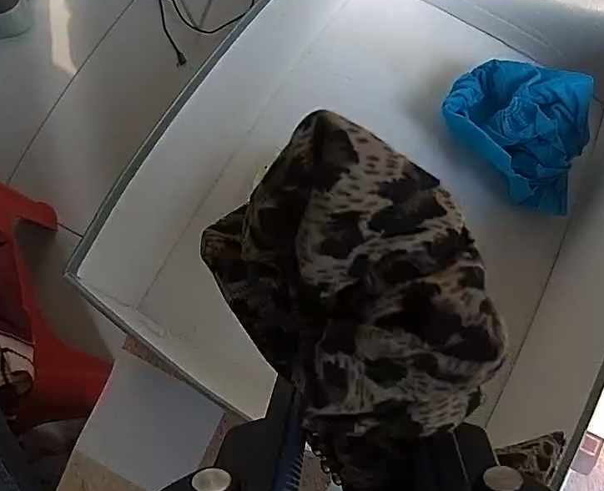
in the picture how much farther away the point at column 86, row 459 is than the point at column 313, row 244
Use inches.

6.7in

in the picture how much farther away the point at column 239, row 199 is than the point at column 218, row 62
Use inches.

3.1in

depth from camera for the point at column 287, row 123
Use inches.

11.7in

